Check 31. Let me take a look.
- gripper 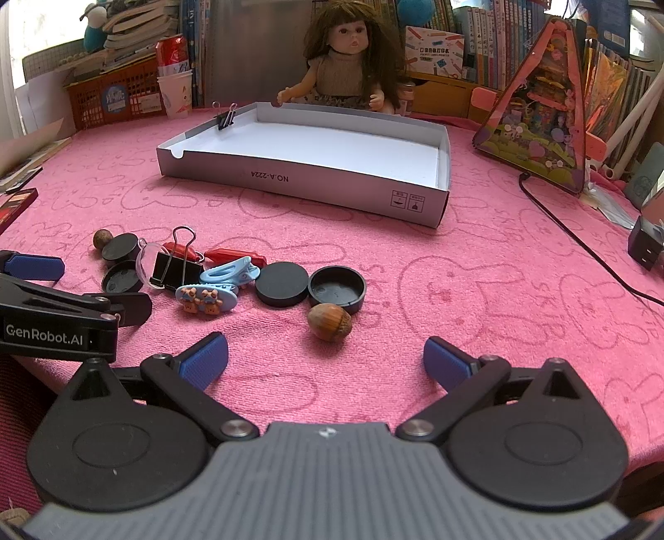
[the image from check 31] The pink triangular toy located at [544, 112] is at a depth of 31.9 cm.
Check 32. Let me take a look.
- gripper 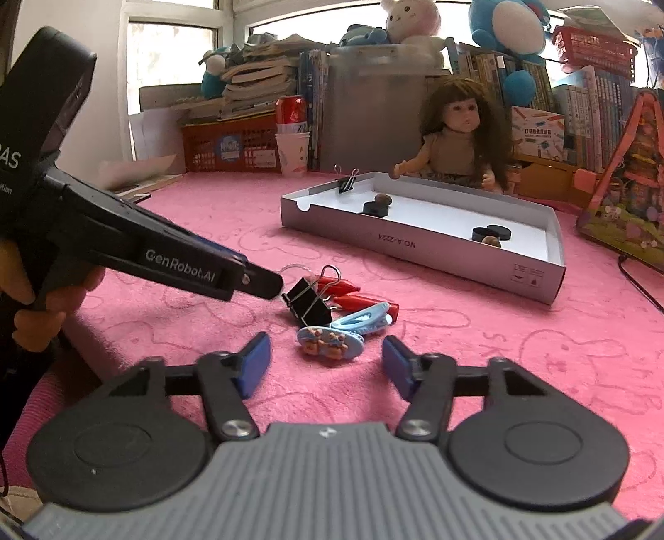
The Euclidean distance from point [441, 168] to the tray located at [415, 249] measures 32.8 cm.
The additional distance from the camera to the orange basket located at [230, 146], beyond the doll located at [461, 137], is 28.5 cm.
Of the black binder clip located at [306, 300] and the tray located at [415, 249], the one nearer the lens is the black binder clip.
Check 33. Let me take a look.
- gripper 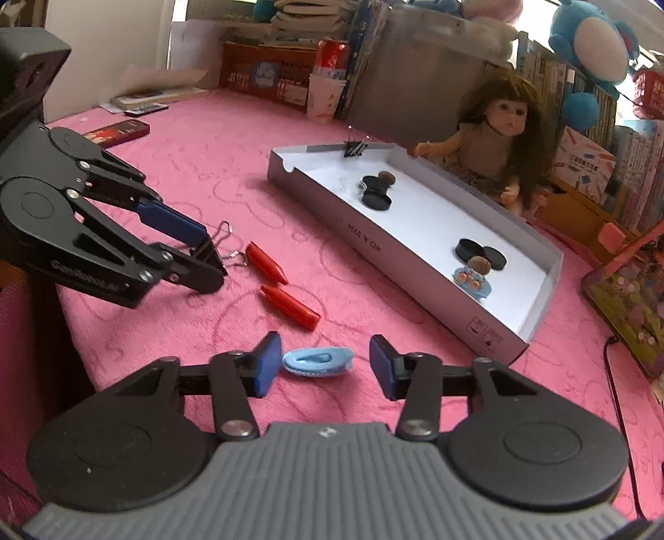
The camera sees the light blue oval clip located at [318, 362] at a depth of 16.3 cm.
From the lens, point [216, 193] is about 29.3 cm away.
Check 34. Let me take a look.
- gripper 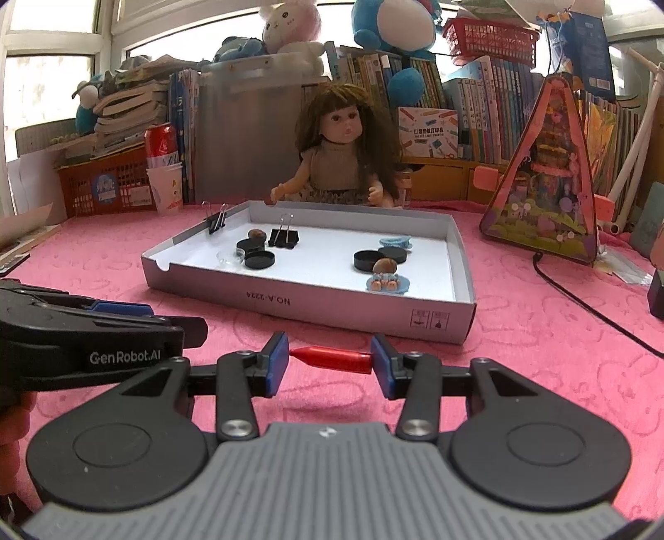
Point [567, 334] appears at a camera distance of 20.2 cm.
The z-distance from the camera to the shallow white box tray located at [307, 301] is 22.6 cm.
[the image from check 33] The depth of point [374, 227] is 24.0 cm.
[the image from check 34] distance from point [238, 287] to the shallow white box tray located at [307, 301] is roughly 5.9 cm
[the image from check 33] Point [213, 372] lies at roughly 8.3 cm from the camera.
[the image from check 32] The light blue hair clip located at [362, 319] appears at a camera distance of 18.6 cm.
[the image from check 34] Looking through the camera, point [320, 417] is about 15.8 cm away.
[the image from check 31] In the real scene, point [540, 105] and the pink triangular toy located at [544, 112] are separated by 1.1 cm, point to point.
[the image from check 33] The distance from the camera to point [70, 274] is 9.7 cm.
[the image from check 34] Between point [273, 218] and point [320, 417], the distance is 34.8 cm.
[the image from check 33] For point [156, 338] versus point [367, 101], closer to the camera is point [156, 338].
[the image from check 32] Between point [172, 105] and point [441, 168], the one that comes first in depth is point [441, 168].
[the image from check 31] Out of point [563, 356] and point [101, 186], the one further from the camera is point [101, 186].
